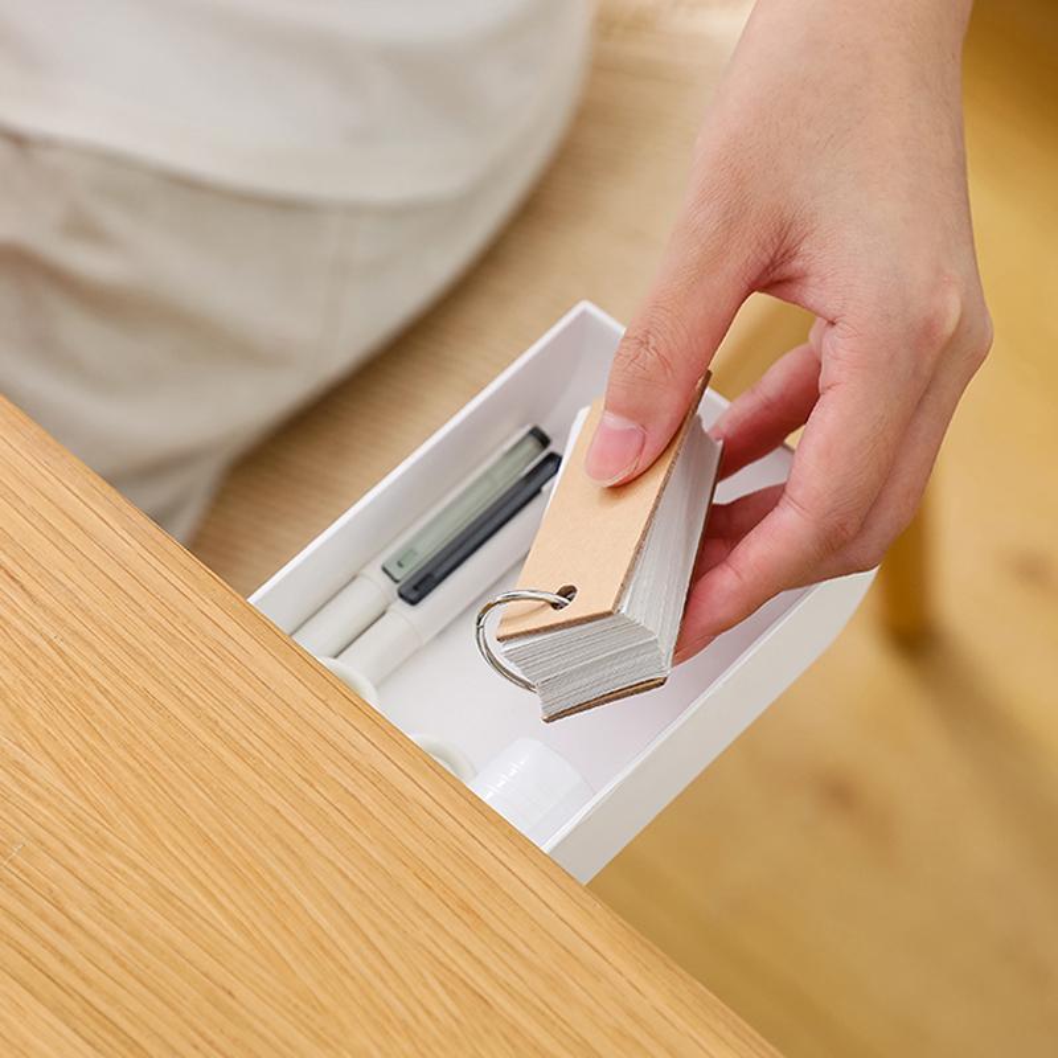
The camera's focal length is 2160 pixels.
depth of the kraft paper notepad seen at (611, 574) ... 0.49 m.
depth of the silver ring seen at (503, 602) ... 0.50 m.
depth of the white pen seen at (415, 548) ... 0.59 m.
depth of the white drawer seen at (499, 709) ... 0.58 m.
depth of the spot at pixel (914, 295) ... 0.54 m.
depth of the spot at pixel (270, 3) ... 0.65 m.
